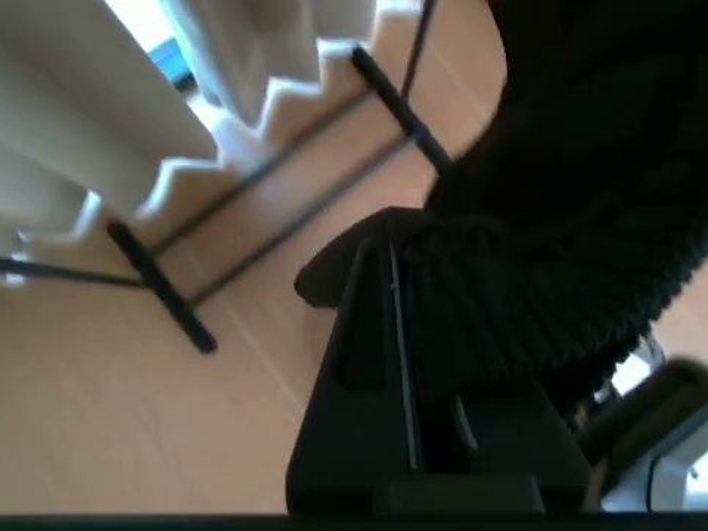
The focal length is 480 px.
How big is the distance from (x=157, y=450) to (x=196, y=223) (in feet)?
1.821

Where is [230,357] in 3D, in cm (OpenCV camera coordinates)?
(-30.0, 22.5, 118.9)

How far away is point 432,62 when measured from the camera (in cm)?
126.5

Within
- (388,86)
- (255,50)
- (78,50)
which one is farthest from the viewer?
(388,86)

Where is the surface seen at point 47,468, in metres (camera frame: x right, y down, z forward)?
(-0.720, 0.479, 1.155)

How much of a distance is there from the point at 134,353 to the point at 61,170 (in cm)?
48.0

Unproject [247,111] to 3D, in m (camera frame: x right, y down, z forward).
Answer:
(-0.246, -0.357, 1.125)

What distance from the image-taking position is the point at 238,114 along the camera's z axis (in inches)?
44.71

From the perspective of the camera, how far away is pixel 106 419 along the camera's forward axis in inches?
45.98

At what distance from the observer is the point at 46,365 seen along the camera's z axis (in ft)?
3.873

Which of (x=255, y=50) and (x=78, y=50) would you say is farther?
(x=255, y=50)

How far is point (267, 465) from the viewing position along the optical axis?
1.159m

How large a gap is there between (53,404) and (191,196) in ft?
1.951

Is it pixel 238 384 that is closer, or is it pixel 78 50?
pixel 78 50

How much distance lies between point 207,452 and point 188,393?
14.8 centimetres

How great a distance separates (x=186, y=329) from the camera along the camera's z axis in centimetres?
117.8

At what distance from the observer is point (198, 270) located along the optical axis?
120.8 cm

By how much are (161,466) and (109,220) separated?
23.94 inches

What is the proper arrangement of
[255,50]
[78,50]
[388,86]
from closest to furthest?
[78,50]
[255,50]
[388,86]

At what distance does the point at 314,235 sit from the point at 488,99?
58.3 centimetres

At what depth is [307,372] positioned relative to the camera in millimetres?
1188

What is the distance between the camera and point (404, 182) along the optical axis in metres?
1.237

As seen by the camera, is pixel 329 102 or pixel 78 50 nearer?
pixel 78 50
